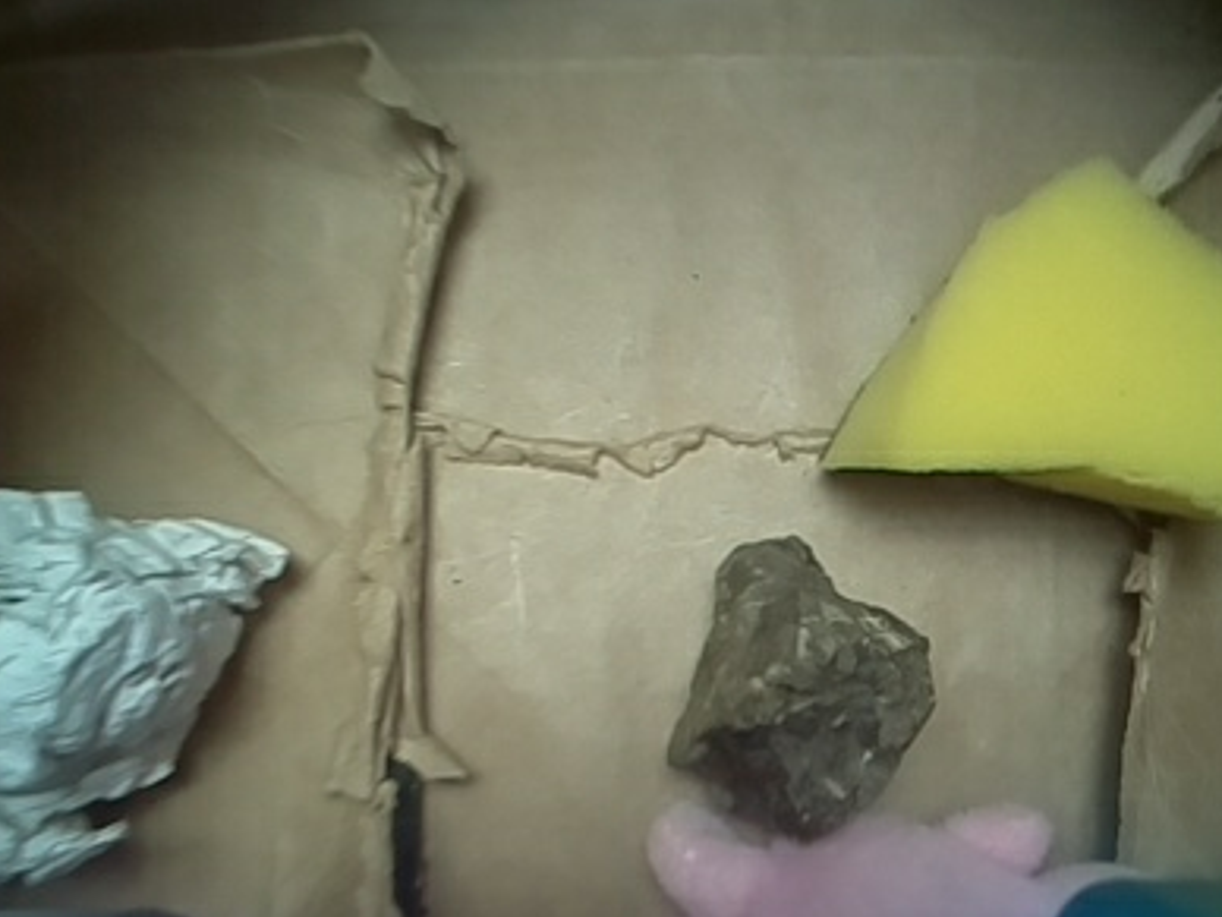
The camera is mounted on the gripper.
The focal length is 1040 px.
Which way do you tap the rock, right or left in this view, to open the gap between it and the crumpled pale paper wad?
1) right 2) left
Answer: 1)
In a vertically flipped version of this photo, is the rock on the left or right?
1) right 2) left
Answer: 1)
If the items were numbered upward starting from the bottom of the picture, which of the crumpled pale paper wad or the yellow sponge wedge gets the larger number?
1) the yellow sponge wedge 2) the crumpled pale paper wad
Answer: 1)
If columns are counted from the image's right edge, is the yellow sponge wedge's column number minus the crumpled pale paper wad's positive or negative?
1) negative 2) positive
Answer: 1)
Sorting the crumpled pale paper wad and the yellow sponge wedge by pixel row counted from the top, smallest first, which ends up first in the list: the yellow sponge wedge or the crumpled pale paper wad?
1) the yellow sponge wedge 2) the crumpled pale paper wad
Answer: 1)
